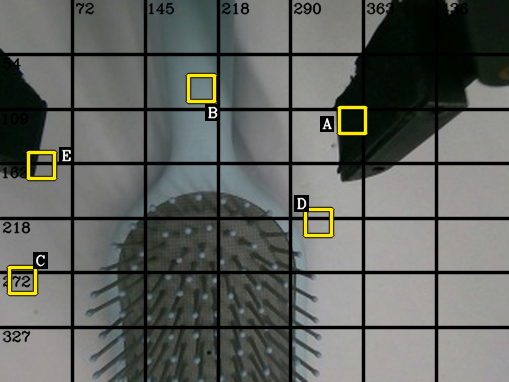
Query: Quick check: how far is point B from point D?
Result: approximately 76 mm
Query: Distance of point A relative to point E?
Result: approximately 113 mm
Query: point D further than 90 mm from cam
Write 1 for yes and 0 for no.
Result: 1
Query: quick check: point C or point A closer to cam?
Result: point A
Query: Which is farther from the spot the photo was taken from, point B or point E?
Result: point E
